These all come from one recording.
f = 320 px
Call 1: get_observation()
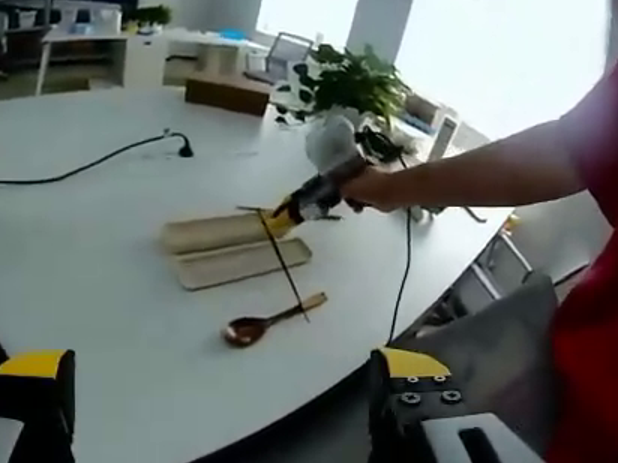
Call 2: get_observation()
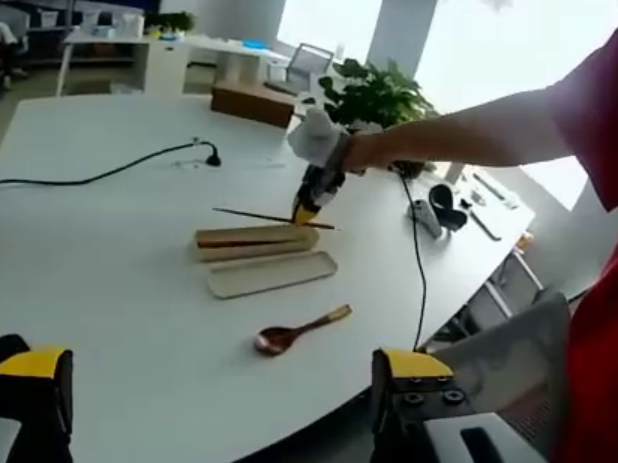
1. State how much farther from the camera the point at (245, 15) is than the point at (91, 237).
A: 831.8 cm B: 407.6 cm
B
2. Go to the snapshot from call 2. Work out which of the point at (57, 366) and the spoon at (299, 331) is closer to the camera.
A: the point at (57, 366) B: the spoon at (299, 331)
A
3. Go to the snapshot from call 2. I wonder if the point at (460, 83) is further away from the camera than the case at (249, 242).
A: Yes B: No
A
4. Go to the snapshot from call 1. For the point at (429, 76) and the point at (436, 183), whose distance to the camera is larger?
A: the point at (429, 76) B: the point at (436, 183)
A
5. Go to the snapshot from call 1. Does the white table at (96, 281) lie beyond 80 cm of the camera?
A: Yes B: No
B
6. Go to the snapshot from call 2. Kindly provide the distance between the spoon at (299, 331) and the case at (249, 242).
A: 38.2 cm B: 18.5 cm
B
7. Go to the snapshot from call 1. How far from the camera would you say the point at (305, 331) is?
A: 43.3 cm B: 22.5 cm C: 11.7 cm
A
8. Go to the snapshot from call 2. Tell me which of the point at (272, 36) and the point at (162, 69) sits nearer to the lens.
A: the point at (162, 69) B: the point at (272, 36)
A
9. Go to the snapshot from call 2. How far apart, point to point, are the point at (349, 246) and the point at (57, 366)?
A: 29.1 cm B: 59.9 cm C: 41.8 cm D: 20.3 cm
B
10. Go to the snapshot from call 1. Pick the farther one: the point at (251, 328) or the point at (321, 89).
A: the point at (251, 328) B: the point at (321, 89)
B
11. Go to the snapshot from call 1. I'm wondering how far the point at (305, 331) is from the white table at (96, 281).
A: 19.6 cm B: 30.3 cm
B
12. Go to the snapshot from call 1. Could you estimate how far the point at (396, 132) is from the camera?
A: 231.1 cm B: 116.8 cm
B
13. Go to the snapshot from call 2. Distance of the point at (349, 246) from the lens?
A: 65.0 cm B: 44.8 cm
A
